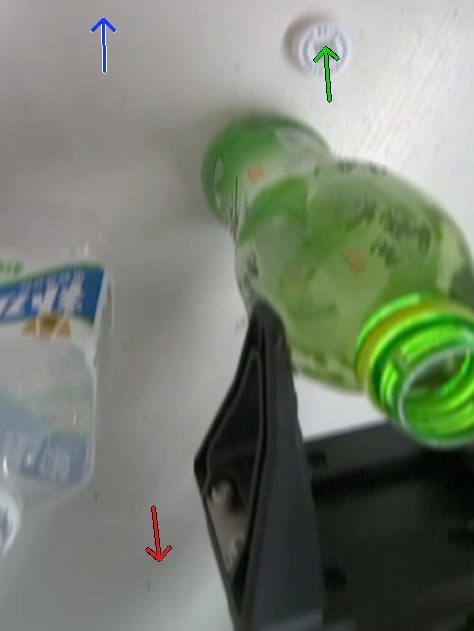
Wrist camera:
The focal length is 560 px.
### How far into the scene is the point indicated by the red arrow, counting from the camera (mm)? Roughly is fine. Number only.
449

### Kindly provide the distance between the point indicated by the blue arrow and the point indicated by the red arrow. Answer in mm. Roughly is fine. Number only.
369

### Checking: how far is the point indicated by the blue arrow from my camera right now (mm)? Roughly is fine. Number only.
266

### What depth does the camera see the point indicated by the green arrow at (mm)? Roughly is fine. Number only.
277

